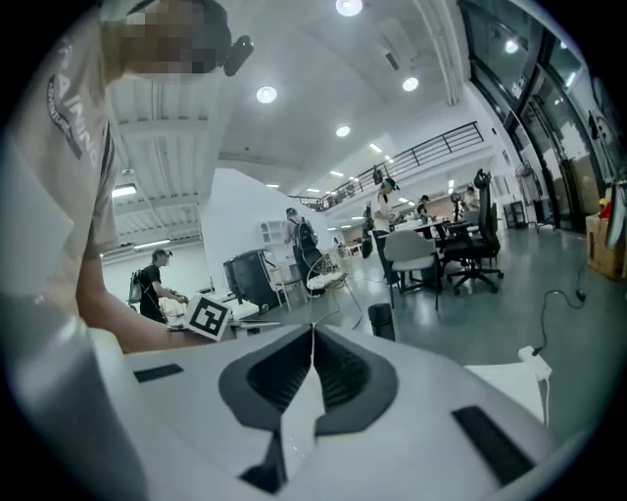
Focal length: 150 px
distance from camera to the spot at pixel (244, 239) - 307.4 cm.
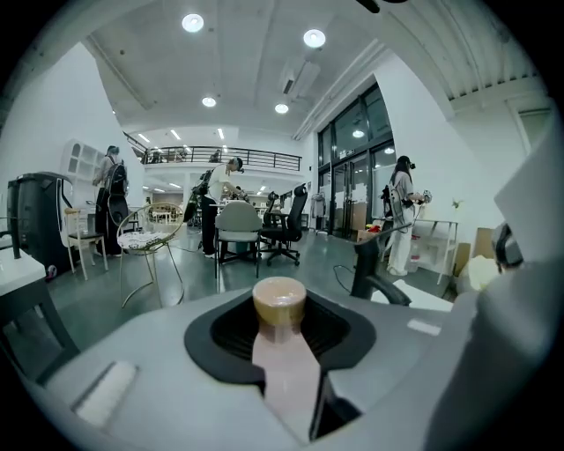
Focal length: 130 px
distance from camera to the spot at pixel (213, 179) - 163.8 cm.
